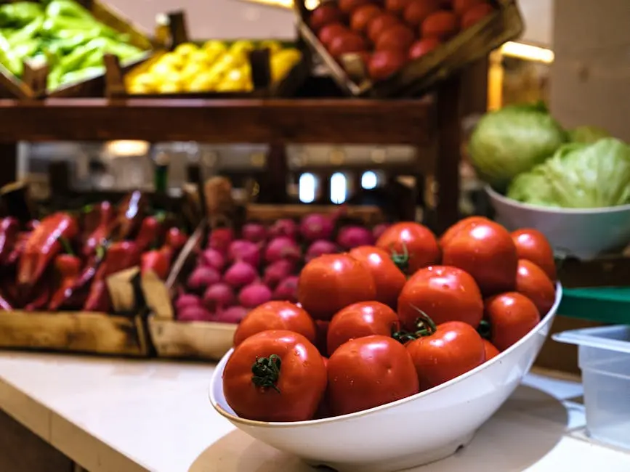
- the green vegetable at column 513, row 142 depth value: 1.4 m
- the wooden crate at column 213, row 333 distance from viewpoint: 1.3 m
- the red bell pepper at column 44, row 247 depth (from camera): 1.4 m
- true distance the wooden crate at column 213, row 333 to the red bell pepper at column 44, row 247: 0.3 m
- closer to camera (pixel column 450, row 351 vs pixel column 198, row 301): pixel column 450, row 351
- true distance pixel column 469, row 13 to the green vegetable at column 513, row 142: 0.2 m
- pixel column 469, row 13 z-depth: 1.4 m
